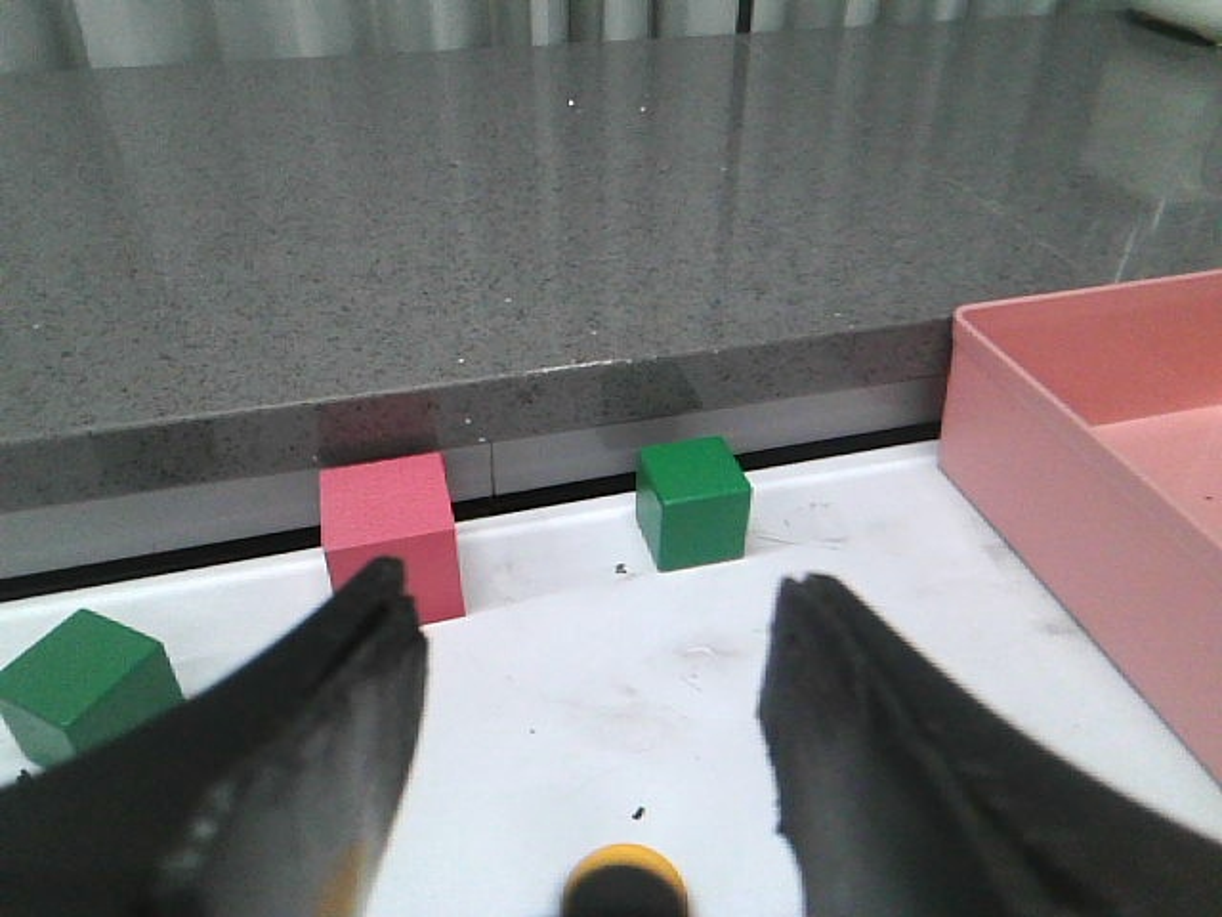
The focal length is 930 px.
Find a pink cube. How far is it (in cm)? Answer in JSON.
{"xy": [388, 507], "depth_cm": 44.1}
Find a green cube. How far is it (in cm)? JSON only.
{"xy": [694, 488], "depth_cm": 47.2}
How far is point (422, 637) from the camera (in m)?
0.110
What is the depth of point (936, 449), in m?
0.578
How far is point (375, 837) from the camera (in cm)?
9.9
